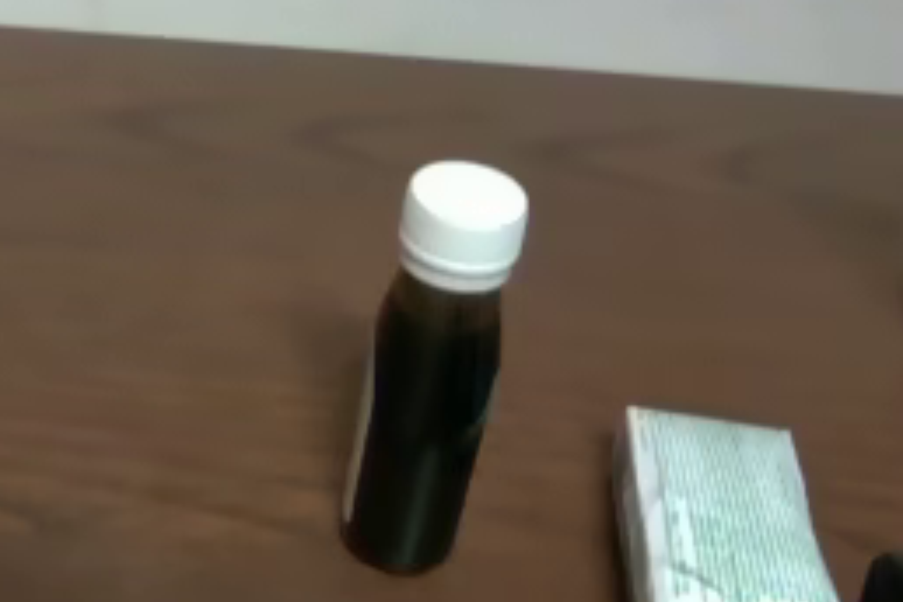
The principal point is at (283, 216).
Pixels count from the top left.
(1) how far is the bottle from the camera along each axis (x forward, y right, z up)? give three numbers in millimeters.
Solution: (281, 37, -32)
